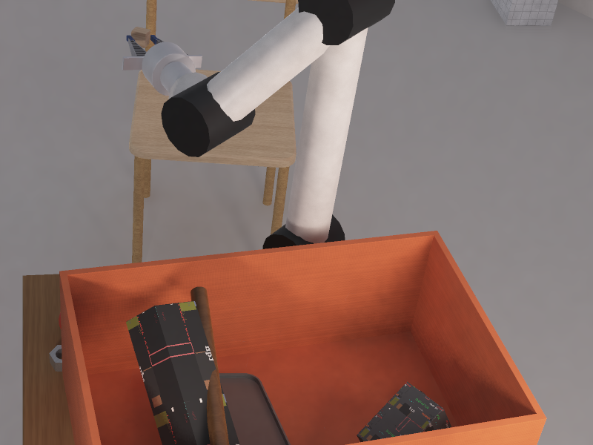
1. which one closer to camera, the cube at 141,36 or the surface at 559,274?
The cube at 141,36.
2. distance camera the surface at 118,206
Roughly is fine.
3.5 m.
3. At what distance from the camera does the surface at 447,111 appear? Roughly is fine.
4.1 m.
4. how far away is the cube at 141,36 from the surface at 108,251
Roughly is fine.
1.5 m.
5. What's the depth to the surface at 108,251? Roughly is fine.
3.3 m.
6. In this picture, how far from the camera is the surface at 93,319? Roughly is fine.
1.7 m.
